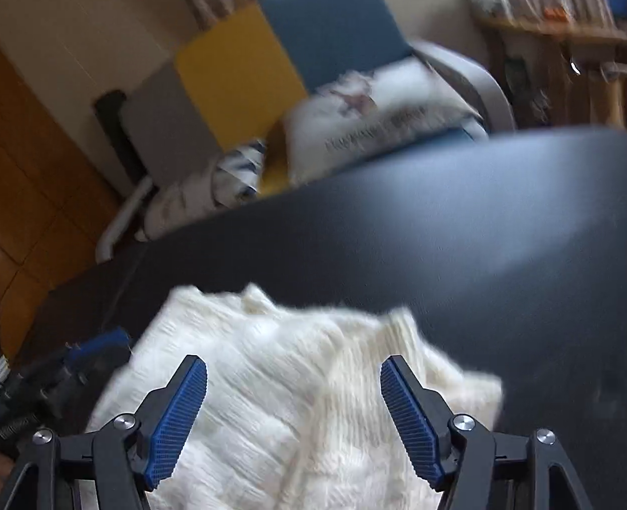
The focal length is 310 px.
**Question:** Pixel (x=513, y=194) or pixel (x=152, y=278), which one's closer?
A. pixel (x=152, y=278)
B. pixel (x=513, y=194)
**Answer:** B

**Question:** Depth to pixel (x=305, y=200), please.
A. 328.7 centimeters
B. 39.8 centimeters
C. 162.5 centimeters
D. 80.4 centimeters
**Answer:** B

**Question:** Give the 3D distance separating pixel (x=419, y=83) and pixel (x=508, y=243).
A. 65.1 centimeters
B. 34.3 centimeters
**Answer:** A

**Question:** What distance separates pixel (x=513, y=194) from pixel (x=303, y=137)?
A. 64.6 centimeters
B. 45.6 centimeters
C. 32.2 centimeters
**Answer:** A

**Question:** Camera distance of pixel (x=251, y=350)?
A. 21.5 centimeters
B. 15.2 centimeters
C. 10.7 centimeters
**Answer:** A

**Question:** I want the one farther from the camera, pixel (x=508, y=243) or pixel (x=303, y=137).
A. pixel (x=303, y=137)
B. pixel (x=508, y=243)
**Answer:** A

